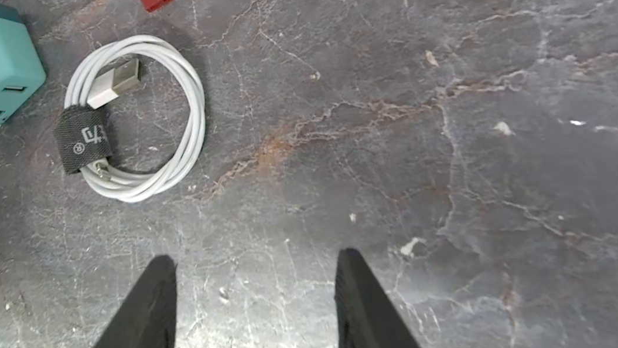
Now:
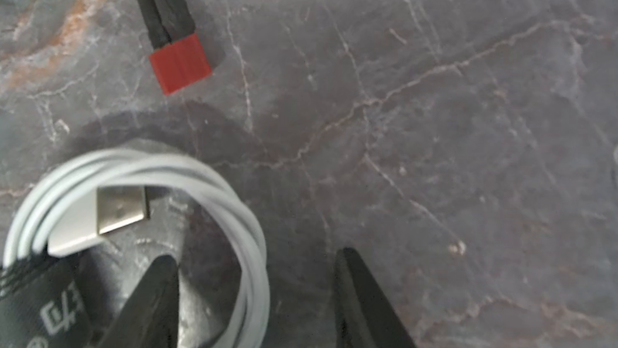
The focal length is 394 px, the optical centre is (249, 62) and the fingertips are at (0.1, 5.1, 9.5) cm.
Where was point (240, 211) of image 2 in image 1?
[184, 65]
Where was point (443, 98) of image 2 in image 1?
out of view
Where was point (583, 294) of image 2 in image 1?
[393, 92]
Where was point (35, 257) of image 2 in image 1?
[81, 106]
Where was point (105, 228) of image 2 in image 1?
[117, 85]
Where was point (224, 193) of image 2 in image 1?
[175, 55]
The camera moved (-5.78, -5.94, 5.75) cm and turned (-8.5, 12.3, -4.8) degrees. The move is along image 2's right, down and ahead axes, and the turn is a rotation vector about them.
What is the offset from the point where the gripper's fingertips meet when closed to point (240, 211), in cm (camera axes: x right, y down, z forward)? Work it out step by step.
In image 1: (184, 65)
Lens distortion: small
With the camera's turn undone = (184, 65) rotated by (8.5, -12.3, 4.8) degrees = (94, -5)
Shift in y = -5 - 211 = -216 px
Pixels from centre = -5 - 62 = -67 px
Depth = (focal length · move down - pixels from centre · move ahead) / shift = (394 · (-5.94) - (-67) · 5.75) / (-216) = (-2340.36 - (-385.25)) / (-216) = -1955.11 / (-216) = 9.1 cm
Right of the camera ≈ -0.2 cm
Down from the camera ≈ 3.2 cm
Offset = (right, down, depth) - fingertips = (-0.2, 3.2, 9.1) - (0.1, 5.1, 9.5) = (-0.3, -1.9, -0.4) cm
If I closed now, would that point be between the fingertips? no
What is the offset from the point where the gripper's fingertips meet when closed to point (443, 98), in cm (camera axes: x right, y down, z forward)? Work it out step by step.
In image 1: out of view, so can't triangulate
Depth by eye ≈ 9.8 cm
Right of the camera = (x - centre x) · depth / focal length = (443 - 249) · 9.8 / 394 = 4.8 cm
Down from the camera = (y - centre y) · depth / focal length = (98 - 62) · 9.8 / 394 = 0.9 cm
Offset = (right, down, depth) - fingertips = (4.8, 0.9, 9.8) - (0.1, 5.1, 9.5) = (4.7, -4.2, 0.3) cm
If I closed now, would that point be between the fingertips? no
